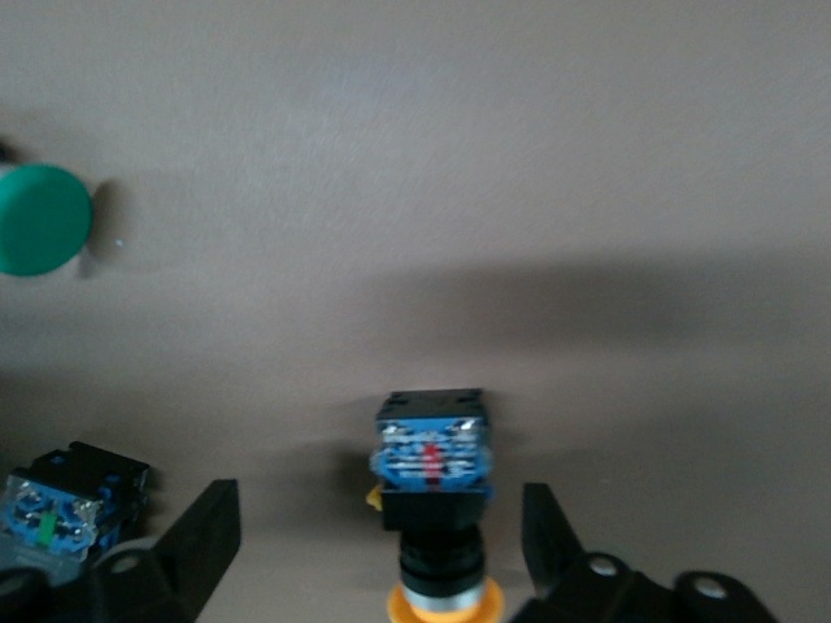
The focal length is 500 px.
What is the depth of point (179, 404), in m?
0.188
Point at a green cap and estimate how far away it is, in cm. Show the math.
Pixel: (44, 201)
Edges: (46, 165), (46, 271)
Span in pixels = 271 - 165 = 106 px
Physical span ~ 3.5 cm
Depth = focal length * physical span / span in pixels = 500 * 3.5 / 106 = 16.5 cm
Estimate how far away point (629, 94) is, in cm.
15.5
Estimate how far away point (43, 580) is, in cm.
16.4
